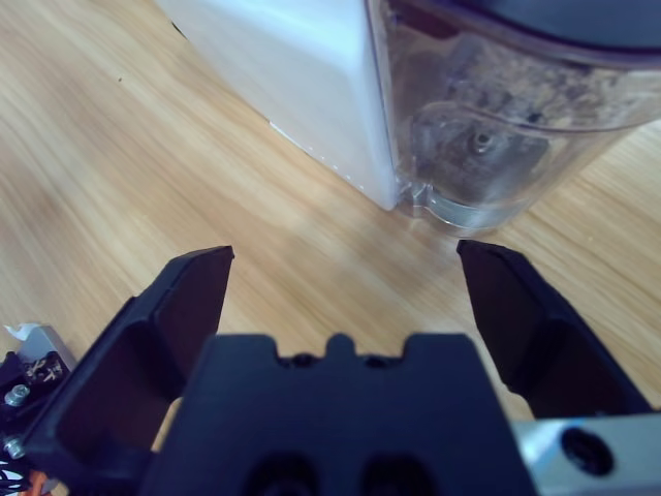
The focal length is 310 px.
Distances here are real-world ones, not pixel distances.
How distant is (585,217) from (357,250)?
0.146m

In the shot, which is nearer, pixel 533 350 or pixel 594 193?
pixel 533 350

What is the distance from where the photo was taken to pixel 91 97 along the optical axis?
0.302m

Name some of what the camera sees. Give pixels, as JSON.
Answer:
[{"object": "clear water tank", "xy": [496, 134]}]

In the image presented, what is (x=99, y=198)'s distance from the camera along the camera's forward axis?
0.284 meters

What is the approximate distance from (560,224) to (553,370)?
0.513 feet

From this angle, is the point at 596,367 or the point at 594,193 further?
the point at 594,193

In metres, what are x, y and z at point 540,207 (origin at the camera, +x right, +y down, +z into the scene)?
(0.131, -0.036, 0.199)

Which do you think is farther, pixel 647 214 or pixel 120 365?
pixel 647 214

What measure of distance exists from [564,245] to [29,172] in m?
0.489

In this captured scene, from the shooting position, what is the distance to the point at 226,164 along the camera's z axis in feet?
0.841

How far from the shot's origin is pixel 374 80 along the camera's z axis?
90 millimetres

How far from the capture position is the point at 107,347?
0.065 meters

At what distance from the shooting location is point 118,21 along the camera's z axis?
1.003 ft

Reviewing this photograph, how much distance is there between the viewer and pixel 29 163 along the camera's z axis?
313 mm

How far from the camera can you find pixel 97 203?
28.4 centimetres

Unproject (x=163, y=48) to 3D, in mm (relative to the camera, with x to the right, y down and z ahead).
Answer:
(-166, -204, 287)

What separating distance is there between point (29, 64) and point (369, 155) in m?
0.458
